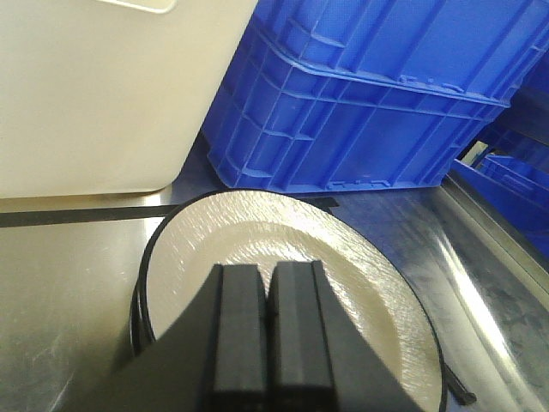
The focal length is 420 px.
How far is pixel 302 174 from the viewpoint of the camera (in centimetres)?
51.6

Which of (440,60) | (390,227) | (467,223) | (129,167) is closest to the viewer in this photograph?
(129,167)

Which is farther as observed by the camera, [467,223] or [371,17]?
[467,223]

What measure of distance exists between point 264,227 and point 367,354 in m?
0.282

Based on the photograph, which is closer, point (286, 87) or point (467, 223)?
point (286, 87)

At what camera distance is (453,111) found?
56.1cm

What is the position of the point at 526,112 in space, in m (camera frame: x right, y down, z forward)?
(0.427, -0.125, 0.693)

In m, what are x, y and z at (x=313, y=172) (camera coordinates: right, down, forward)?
(0.061, -0.020, 0.523)

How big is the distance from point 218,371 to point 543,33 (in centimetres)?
60.1

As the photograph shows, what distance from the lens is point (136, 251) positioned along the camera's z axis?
352 millimetres

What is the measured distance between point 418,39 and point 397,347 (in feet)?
0.952

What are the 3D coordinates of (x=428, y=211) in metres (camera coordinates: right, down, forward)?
(0.250, 0.035, 0.646)

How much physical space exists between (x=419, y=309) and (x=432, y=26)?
0.888 feet

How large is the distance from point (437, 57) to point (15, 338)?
1.502 ft

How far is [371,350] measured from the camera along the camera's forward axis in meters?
0.080

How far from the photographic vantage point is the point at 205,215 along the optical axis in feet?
1.071

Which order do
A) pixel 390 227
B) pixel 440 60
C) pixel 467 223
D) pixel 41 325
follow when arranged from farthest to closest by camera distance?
pixel 467 223 > pixel 390 227 > pixel 440 60 > pixel 41 325

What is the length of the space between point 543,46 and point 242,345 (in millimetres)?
620

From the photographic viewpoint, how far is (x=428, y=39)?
0.431m

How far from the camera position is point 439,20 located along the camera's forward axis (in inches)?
16.42

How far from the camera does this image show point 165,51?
293mm

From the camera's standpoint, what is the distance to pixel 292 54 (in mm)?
375

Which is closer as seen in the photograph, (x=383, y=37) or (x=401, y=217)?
(x=383, y=37)
